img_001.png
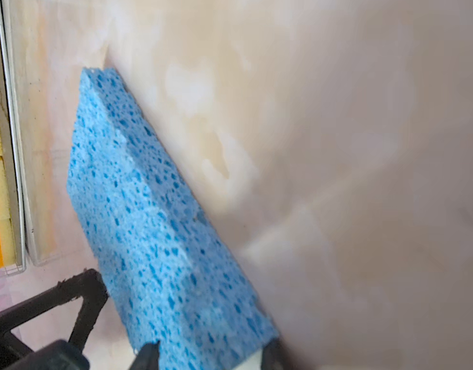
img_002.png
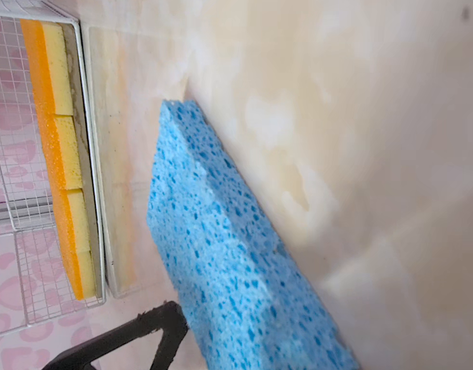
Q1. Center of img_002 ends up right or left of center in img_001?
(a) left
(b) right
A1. a

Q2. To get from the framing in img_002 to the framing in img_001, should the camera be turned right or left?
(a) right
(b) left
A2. a

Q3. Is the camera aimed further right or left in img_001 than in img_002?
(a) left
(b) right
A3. b

